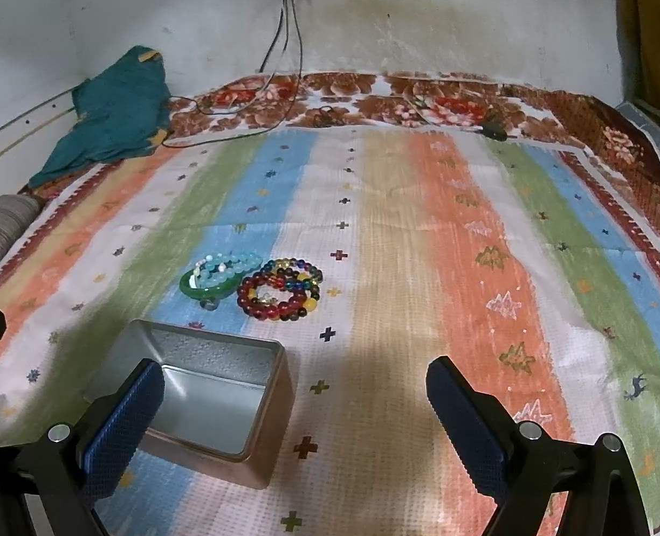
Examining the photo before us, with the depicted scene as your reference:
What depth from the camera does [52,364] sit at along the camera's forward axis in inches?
10.45

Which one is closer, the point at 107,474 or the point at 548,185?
the point at 107,474

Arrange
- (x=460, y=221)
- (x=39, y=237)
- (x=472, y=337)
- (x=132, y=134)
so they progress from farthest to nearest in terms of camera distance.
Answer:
(x=132, y=134)
(x=39, y=237)
(x=460, y=221)
(x=472, y=337)

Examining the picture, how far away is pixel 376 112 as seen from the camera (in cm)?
78.5

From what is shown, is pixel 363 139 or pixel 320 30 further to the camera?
pixel 320 30

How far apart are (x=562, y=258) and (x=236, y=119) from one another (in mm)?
834

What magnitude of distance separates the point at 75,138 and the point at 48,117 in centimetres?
31.1

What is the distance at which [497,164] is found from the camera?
0.575m

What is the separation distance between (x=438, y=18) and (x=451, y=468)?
1.085 meters

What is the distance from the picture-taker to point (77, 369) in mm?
265

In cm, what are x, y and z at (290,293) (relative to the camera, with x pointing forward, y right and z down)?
(35.1, -4.2, 2.8)

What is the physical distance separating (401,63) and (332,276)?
853mm

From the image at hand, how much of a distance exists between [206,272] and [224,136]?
20.30 inches

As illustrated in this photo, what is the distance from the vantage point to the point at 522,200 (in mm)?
482

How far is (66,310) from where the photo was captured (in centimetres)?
33.4

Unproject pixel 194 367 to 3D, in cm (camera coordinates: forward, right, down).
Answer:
(26.8, -11.9, 8.8)

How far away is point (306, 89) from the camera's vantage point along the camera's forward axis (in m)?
0.908

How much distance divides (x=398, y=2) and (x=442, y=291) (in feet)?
2.998

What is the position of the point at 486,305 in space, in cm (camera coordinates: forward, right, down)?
(32.4, 16.7, 3.8)

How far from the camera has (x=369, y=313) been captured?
323 millimetres

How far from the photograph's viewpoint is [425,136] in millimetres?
676

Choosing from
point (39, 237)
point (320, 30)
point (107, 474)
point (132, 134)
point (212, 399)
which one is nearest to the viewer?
point (107, 474)

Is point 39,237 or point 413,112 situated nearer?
point 39,237
